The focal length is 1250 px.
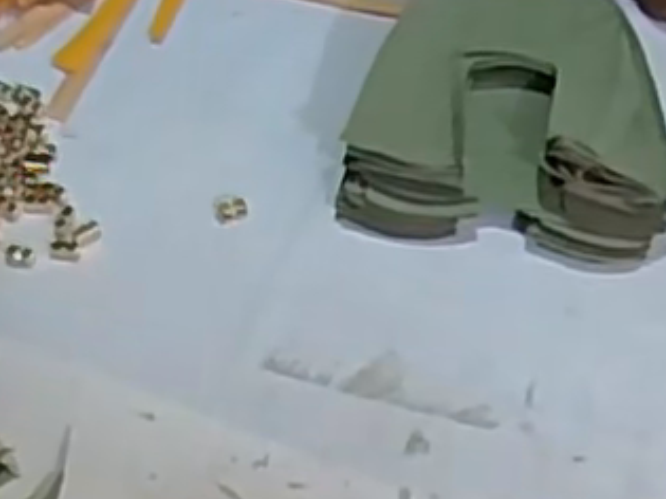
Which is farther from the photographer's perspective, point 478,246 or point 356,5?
point 356,5

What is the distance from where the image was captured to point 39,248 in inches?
26.90

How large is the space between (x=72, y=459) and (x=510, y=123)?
0.302m

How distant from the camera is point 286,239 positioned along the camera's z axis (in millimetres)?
689

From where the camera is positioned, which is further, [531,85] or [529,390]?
[531,85]

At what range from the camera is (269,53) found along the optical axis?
2.508ft

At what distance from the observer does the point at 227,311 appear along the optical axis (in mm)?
665

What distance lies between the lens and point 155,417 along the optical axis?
2.065ft

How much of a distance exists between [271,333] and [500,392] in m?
0.120

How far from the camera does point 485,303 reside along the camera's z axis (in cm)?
67.0

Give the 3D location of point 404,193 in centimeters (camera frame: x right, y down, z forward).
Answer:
(3.8, -3.0, 68.4)

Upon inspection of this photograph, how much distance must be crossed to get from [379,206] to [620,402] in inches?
6.33

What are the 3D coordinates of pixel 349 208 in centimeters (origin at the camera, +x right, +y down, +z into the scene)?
(0.9, -2.3, 69.3)

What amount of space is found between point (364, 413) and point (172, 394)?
98 mm

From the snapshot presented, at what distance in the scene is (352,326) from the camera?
0.661 meters

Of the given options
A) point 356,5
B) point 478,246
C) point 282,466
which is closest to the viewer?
point 282,466

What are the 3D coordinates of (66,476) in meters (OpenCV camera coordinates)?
(-0.132, 0.112, 0.611)

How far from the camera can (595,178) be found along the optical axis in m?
0.665

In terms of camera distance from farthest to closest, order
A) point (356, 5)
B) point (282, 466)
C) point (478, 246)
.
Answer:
point (356, 5) → point (478, 246) → point (282, 466)

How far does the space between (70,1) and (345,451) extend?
35.2cm

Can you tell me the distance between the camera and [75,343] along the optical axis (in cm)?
65.4

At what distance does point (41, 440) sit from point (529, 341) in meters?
0.255

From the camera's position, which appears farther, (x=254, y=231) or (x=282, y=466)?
(x=254, y=231)
